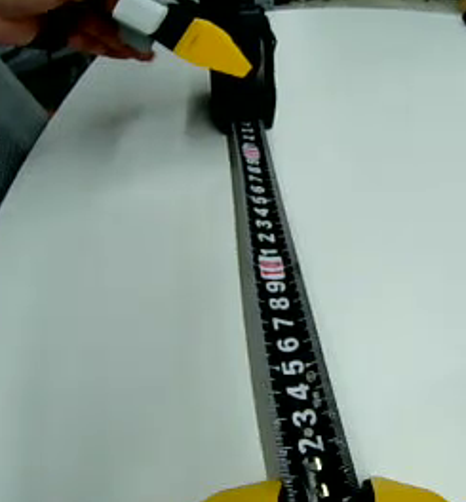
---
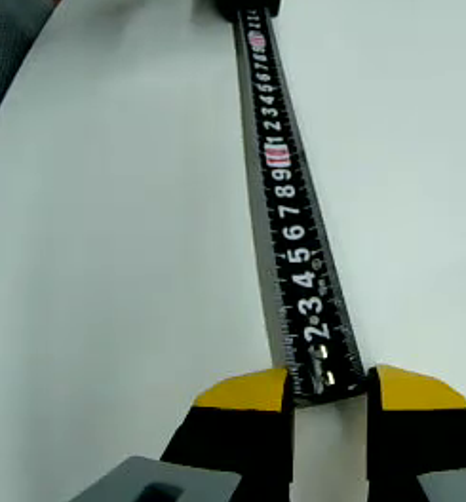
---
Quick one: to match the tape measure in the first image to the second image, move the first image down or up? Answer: Up
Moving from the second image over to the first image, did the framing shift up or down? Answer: Up
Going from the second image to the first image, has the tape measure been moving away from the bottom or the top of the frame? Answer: The top
